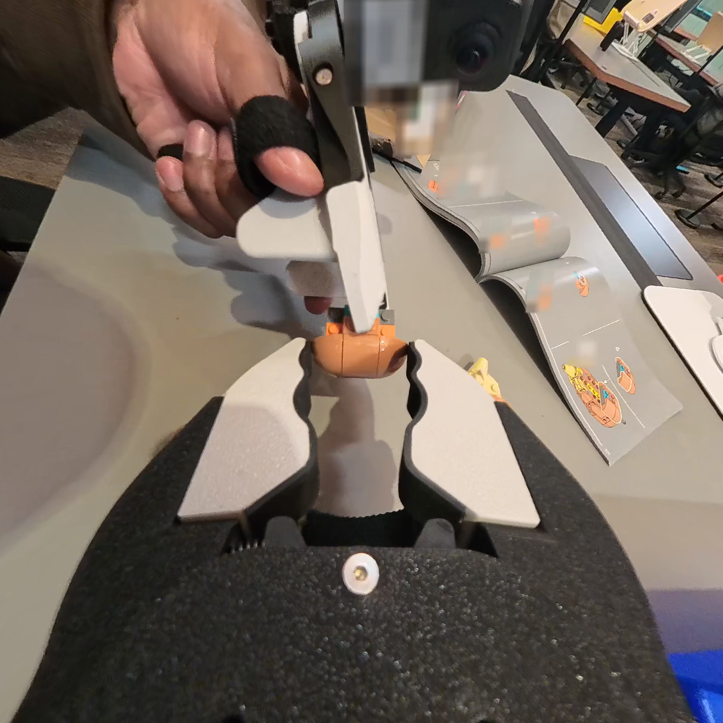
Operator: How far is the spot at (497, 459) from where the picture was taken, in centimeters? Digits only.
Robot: 7.5
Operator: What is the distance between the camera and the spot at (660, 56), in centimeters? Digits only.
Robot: 327.0
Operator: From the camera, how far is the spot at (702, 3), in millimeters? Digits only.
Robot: 4356
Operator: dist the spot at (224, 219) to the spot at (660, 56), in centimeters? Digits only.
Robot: 555.6
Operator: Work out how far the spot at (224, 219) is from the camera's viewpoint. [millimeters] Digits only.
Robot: 162
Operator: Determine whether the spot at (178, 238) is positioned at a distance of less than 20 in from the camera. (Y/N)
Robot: Y
